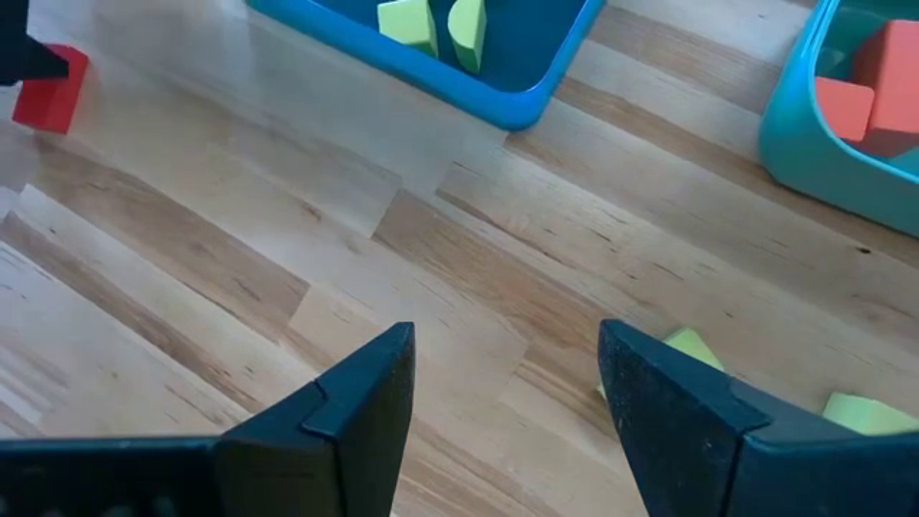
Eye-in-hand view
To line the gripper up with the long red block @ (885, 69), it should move 7.9 inches right and 2.5 inches up.
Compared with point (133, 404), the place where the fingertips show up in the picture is higher.
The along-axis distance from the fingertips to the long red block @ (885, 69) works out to 6.3 inches.
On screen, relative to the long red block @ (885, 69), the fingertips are lower.
